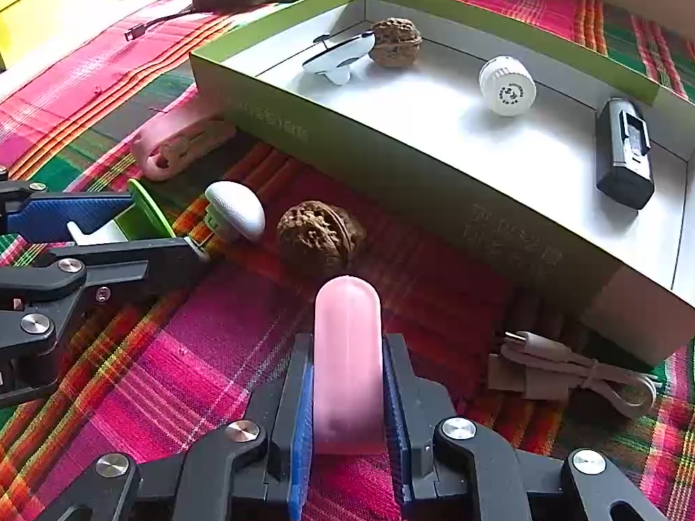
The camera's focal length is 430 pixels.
Query: How much jaw opening does the pink oblong case at (348, 378) require? Answer in cm.
Result: 1.8 centimetres
Query: Of the two, the pink oblong case at (348, 378) and the green box at (529, 162), which is closest to the camera?
Result: the pink oblong case
Query: The green box at (529, 162) is how far from the pink oblong case at (348, 378)? Answer in cm.
Result: 13.5 centimetres
